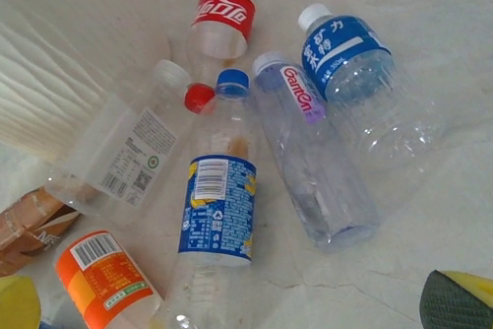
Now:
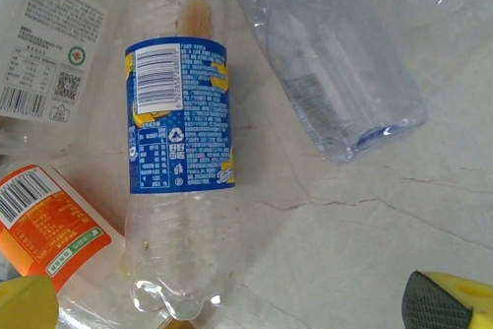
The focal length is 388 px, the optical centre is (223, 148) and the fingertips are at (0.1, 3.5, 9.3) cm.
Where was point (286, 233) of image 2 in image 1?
[284, 306]
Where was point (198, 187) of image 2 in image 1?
[227, 252]
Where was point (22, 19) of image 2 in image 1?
[130, 133]
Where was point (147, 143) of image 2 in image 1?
[197, 218]
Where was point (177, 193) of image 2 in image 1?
[213, 253]
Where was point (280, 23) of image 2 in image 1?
[292, 157]
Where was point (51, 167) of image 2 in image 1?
[116, 237]
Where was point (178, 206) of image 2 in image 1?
[212, 263]
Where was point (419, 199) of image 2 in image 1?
[381, 287]
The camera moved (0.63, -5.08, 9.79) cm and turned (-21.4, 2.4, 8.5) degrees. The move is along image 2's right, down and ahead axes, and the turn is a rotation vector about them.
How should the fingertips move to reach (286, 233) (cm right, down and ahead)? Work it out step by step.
Same point in image 1: (284, 306)
Lens distortion: small
With the camera's turn undone = (284, 306) rotated by (21.4, -2.4, -8.5) degrees = (274, 145)
Disparity in y = 145 - 233 = -88 px
Pixels from centre = 145 - 148 = -3 px
Depth = (focal length · move down - pixels from centre · move ahead) / disparity = (388 · (-5.08) - (-3) · 9.79) / (-88) = (-1971.04 - (-29.37)) / (-88) = -1941.67 / (-88) = 22.1 cm
Right of the camera = (x - centre x) · depth / focal length = (286 - 223) · 22.1 / 388 = 3.6 cm
Down from the camera = (y - centre y) · depth / focal length = (233 - 148) · 22.1 / 388 = 4.8 cm
From the fingertips = (right, down, depth) - fingertips = (3.6, 4.8, 22.1) - (0.1, 3.5, 9.3) = (3.5, 1.3, 12.8) cm
Between the fingers? no
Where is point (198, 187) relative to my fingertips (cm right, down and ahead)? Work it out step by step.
Same point in image 1: (227, 252)
Lens distortion: small
With the camera's turn undone = (227, 252) rotated by (21.4, -2.4, -8.5) degrees = (215, 105)
Disparity in y = 105 - 187 = -82 px
Pixels from centre = 105 - 148 = -43 px
Depth = (focal length · move down - pixels from centre · move ahead) / disparity = (388 · (-5.08) - (-43) · 9.79) / (-82) = (-1971.04 - (-420.97)) / (-82) = -1550.07 / (-82) = 18.9 cm
Right of the camera = (x - centre x) · depth / focal length = (198 - 223) · 18.9 / 388 = -1.2 cm
Down from the camera = (y - centre y) · depth / focal length = (187 - 148) · 18.9 / 388 = 1.9 cm
From the fingertips = (right, down, depth) - fingertips = (-1.2, 1.9, 18.9) - (0.1, 3.5, 9.3) = (-1.3, -1.6, 9.6) cm
Between the fingers? no
